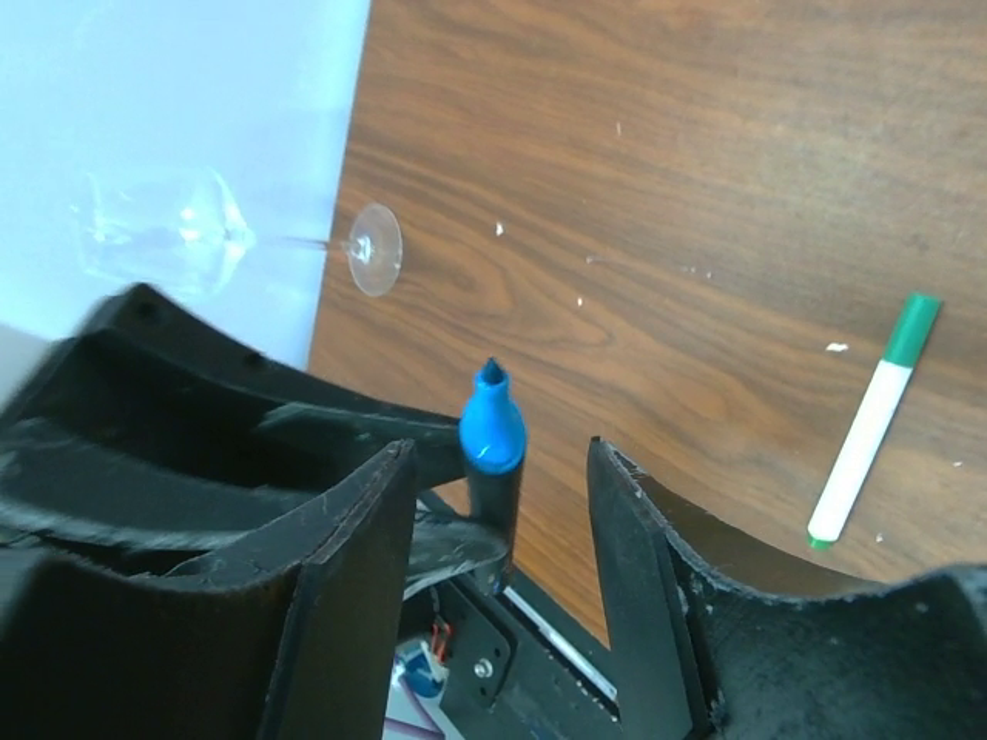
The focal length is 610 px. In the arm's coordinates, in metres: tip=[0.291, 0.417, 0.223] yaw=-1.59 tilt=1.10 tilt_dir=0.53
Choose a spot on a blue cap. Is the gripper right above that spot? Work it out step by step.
Blue cap: pixel (491, 423)
Going straight down, the gripper lands at: (500, 452)
Gap right in the picture ≈ 0.000 m
Gap up in the picture ≈ 0.007 m
Picture right, in the arm's axes = (cos(yaw), sin(yaw)) = (cos(-1.59), sin(-1.59)) = (-0.019, -1.000)
Picture up, in the arm's axes = (-sin(yaw), cos(yaw)) = (1.000, -0.019)
Move = gap right × picture right + gap up × picture up = 0.000 × (-0.019, -1.000) + 0.007 × (1.000, -0.019) = (0.007, 0.000) m
Goal = tip + move = (0.291, 0.417) + (0.007, 0.000) = (0.298, 0.417) m
Distance to move = √(0.007² + 0.000²) = 0.007 m
Lined up (within 0.02 m)? 0.007 < 0.02, so yes
